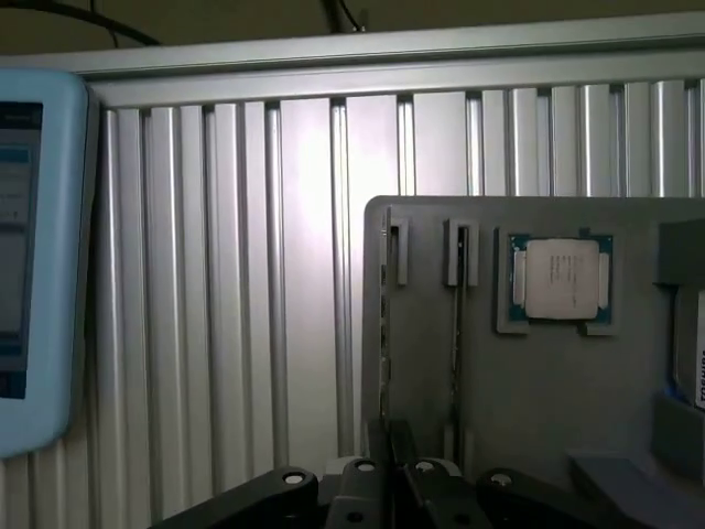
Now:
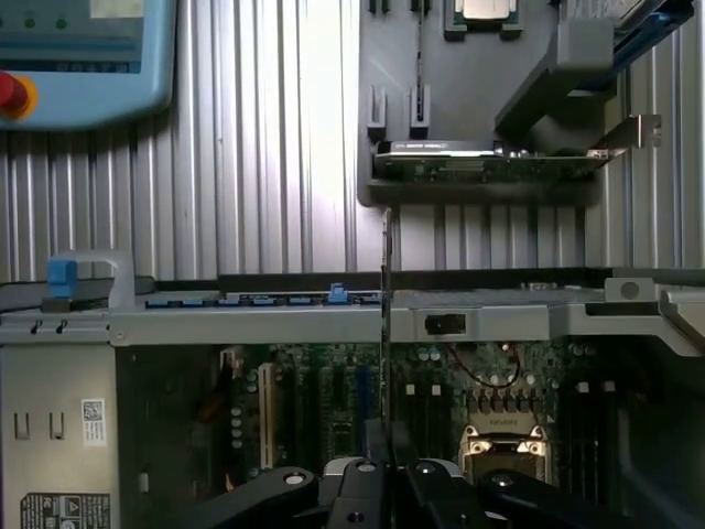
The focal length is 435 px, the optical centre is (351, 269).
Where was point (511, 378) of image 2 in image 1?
out of view
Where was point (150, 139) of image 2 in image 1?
[59, 446]
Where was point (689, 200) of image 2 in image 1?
out of view
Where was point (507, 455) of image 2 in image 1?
out of view
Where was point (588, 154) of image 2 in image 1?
out of view
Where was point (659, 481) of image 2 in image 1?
out of view
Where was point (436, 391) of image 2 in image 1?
out of view
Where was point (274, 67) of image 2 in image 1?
[238, 352]
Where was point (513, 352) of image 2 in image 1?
out of view
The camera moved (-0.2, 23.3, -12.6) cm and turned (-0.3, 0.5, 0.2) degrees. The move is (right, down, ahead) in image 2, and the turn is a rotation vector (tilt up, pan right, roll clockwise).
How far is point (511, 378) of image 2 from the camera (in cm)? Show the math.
Match in image 1: out of view, so can't triangulate
Depth by eye ≈ 35.8 cm
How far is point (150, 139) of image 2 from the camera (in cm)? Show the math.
Match in image 1: (59, 446)
Lens distortion: small
With the camera's turn undone = (59, 446) rotated by (0.3, -0.5, -0.2) degrees = (55, 445)
Parallax in y = 445 - 139 = 306 px
Pixels from centre = 445 - 269 = 176 px
Depth = (focal length * move down - pixels from centre * move ahead) / parallax = (435 * 23.3 - 176 * (-12.6)) / 306 = (10135.5 - (-2217.6)) / 306 = 12353.1 / 306 = 40.4 cm
